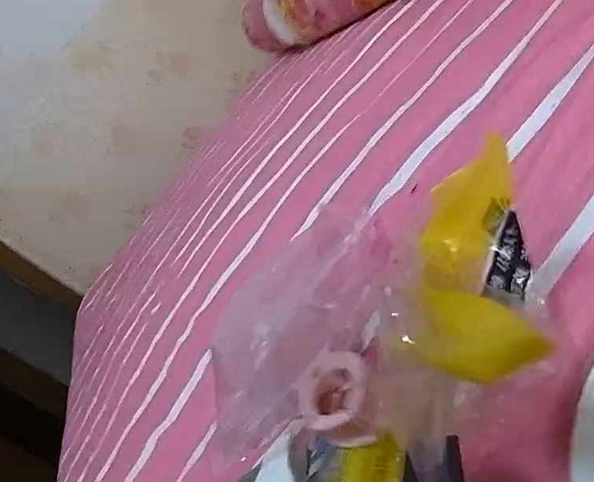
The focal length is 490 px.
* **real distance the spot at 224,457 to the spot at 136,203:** 134.3 cm
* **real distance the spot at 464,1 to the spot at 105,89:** 124.4 cm
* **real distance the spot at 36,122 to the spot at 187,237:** 106.6 cm
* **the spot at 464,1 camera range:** 39.4 cm
